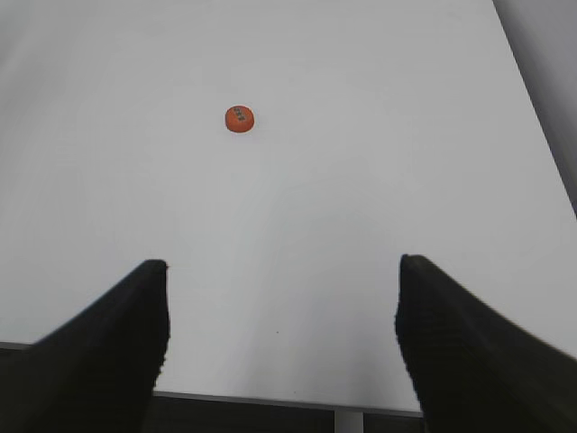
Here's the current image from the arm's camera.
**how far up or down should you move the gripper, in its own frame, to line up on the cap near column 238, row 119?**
1.6 in down

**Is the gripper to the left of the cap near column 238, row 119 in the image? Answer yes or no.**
no

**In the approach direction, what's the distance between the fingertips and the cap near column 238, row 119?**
13.8 in

